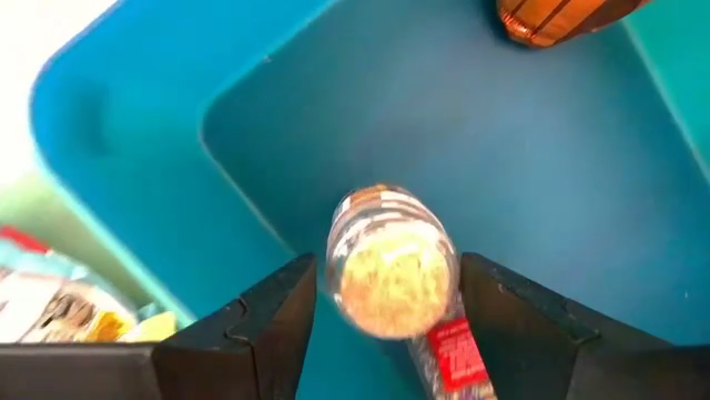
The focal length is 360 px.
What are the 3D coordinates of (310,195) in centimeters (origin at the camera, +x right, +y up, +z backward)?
(-2.0, 0.4, -15.2)

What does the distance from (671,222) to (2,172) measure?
0.29 meters

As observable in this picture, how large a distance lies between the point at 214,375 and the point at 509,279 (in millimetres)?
66

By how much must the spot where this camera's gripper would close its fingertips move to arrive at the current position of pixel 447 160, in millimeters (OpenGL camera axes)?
(28, 37, -42)

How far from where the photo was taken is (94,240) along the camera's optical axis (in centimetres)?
15.1

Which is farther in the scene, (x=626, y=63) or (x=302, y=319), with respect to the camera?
(x=626, y=63)

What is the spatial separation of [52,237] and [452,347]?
17.2cm

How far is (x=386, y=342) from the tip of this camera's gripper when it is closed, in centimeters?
7.5

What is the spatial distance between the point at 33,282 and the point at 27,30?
0.303 ft

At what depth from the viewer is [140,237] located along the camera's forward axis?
0.300ft

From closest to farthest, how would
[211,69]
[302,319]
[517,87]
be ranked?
1. [302,319]
2. [211,69]
3. [517,87]

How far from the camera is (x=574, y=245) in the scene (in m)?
0.16

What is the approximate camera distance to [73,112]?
89 millimetres

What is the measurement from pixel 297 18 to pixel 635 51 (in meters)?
0.14

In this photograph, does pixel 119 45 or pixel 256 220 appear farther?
pixel 256 220

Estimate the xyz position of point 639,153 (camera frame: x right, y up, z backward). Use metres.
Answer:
(0.122, 0.021, -0.154)

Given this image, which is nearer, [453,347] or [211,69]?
[211,69]

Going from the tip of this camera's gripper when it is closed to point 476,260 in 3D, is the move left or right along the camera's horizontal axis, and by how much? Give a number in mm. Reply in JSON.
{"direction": "right", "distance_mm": 22}

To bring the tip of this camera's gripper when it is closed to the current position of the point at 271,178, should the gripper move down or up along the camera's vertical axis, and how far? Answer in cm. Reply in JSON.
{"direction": "up", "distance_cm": 3.0}

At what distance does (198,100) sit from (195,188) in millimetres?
35

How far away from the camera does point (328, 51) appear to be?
0.14 meters

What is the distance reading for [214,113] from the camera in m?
0.14

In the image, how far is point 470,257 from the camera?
0.333 feet

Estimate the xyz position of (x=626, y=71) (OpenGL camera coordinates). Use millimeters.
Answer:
(110, 54, -146)

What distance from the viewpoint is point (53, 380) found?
0.04 m

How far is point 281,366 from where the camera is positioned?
0.07 m

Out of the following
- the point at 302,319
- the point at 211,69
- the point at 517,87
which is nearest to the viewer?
the point at 302,319
